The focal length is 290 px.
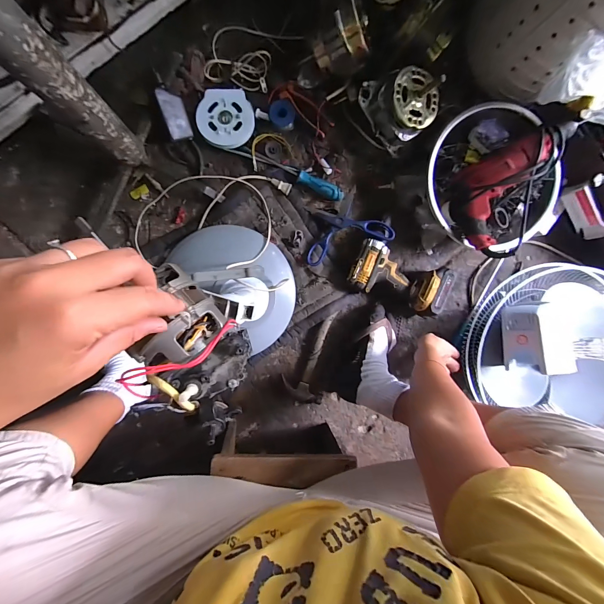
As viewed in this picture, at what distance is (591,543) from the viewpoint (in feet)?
0.671

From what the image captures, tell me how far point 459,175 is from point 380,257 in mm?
231

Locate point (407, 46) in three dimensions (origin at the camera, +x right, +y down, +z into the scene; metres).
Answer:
(0.211, -0.515, 0.590)

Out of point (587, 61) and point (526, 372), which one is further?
point (526, 372)

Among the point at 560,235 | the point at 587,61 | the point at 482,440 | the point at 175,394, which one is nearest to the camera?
the point at 175,394

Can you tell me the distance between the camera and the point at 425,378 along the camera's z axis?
0.483 m

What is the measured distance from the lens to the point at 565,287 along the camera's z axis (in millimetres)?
741

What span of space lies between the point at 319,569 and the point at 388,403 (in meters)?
0.376

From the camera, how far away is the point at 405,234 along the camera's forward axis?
710mm

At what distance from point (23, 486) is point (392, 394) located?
1.724 ft

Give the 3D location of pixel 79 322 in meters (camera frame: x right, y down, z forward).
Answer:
(-0.112, 0.010, 0.146)

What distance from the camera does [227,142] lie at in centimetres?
62.3

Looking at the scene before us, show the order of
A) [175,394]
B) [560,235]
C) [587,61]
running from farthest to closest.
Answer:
1. [560,235]
2. [587,61]
3. [175,394]

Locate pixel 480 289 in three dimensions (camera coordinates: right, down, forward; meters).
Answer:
(0.445, -0.032, 0.740)

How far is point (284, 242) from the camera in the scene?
0.672m

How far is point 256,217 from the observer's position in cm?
65.3

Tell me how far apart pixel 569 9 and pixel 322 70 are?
40.3 cm

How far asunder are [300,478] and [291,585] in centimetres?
35.2

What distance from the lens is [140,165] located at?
23.72 inches

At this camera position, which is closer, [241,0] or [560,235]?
[241,0]

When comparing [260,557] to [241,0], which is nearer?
[260,557]

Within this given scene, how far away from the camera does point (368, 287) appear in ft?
2.159

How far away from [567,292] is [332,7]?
0.814 m
